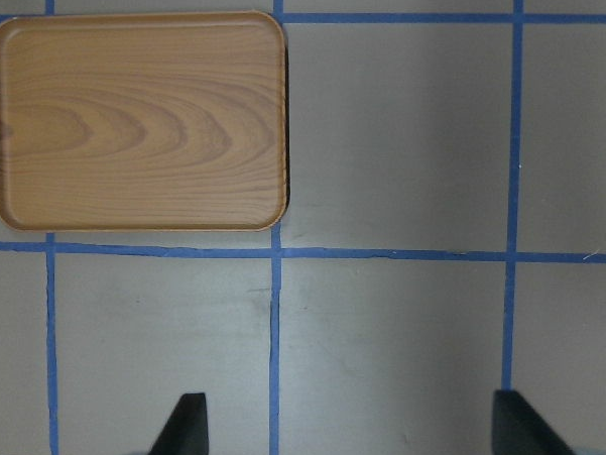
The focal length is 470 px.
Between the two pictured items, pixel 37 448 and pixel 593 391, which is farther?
pixel 37 448

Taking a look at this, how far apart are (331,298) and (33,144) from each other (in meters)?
0.35

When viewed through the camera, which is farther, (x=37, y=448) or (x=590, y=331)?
(x=37, y=448)

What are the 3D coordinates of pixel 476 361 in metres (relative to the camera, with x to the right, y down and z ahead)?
(0.181, 0.140, 0.482)

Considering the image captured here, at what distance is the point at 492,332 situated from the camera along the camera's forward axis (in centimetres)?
48.0

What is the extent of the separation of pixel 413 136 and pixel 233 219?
0.20m

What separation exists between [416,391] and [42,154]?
0.47 meters

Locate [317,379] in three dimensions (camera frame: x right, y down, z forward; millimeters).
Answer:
(15, 162, 493)

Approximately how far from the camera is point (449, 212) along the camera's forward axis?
478 millimetres

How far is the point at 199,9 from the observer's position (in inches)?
19.06

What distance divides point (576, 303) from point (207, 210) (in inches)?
15.52

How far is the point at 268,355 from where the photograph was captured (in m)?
0.49

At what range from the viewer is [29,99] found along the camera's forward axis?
49.7 centimetres

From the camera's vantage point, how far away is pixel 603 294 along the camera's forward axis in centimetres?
47.2

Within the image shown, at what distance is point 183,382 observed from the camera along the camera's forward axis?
502 mm

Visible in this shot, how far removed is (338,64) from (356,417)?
1.213 feet

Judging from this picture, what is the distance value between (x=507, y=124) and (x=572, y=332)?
22.5 cm

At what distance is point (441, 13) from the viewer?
1.542 ft

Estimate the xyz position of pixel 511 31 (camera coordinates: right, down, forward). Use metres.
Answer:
(0.210, -0.197, 0.466)

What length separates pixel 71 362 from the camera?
509mm
